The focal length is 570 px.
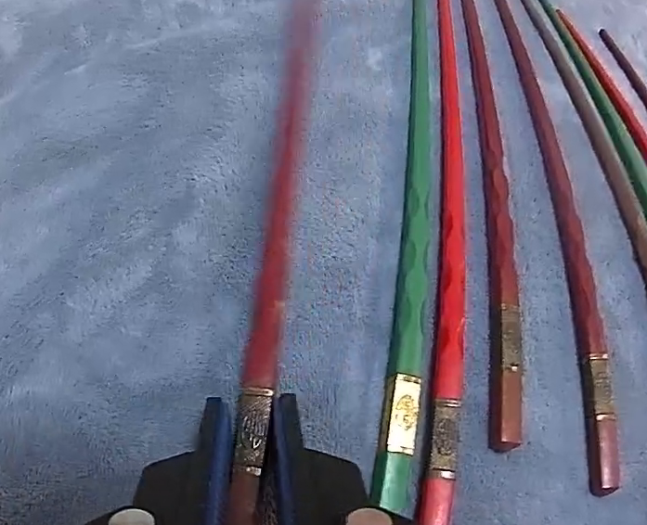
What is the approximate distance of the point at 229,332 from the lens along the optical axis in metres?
0.139

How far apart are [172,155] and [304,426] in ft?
0.288

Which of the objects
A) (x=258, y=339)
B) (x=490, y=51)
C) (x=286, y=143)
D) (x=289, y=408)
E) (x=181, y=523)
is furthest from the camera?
(x=490, y=51)

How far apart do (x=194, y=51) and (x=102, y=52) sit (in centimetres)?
3.3

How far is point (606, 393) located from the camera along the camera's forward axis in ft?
0.480

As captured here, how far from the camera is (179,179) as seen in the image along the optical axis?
0.524 feet

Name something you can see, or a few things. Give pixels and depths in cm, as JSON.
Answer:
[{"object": "dark red chopstick", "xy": [280, 218], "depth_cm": 15.9}]

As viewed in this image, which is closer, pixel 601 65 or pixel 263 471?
pixel 263 471

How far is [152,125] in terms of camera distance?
0.551 ft

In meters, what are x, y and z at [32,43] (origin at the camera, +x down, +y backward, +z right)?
(-0.082, -0.179, -0.105)

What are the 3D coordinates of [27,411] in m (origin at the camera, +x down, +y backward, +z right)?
(0.036, -0.119, -0.069)

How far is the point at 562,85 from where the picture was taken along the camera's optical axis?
22.4 cm

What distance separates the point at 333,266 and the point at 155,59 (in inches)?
3.86

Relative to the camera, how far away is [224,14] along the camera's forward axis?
203 mm

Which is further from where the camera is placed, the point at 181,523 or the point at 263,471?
the point at 263,471

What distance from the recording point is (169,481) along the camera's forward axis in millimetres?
91

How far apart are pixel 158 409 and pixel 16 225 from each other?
0.066 m

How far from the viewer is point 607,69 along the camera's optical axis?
0.243m
